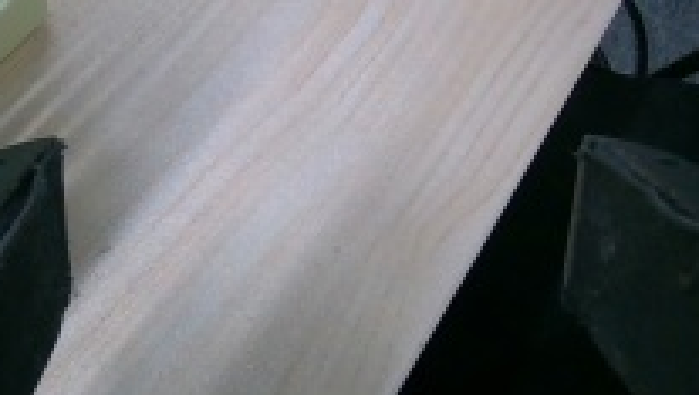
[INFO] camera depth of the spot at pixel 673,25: 112 cm
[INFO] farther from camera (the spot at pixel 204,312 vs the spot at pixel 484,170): The spot at pixel 484,170
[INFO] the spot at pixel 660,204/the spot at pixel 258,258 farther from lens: The spot at pixel 258,258
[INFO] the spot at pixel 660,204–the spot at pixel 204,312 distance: 8 cm
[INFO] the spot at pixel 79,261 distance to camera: 13 cm
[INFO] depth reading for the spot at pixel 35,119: 14 cm
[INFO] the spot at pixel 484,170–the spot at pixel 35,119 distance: 9 cm
